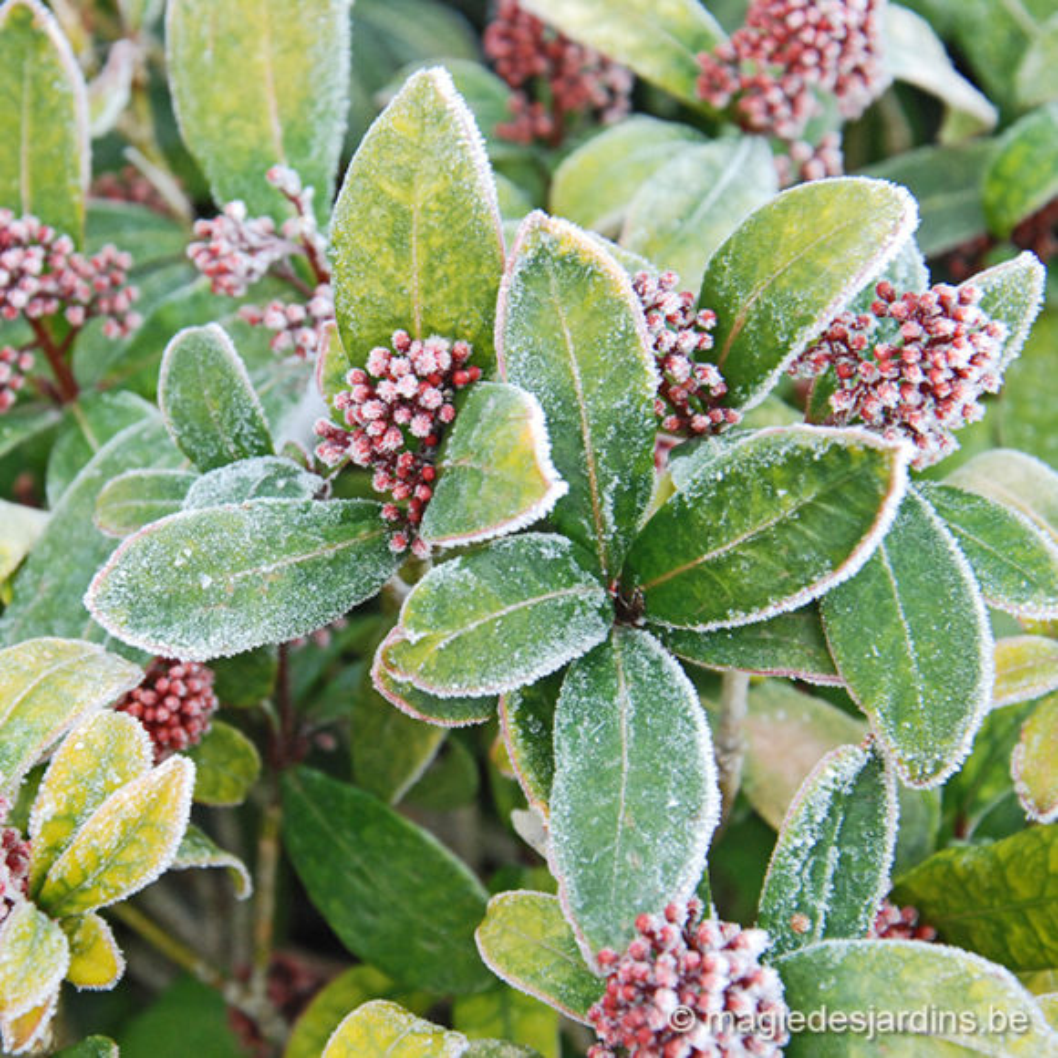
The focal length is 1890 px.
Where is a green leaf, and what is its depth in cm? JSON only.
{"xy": [584, 378], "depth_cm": 37.7}
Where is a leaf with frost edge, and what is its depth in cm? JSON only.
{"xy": [984, 670], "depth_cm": 37.0}
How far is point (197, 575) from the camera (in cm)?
37.3
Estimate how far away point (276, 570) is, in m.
0.379
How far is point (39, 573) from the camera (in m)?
0.451
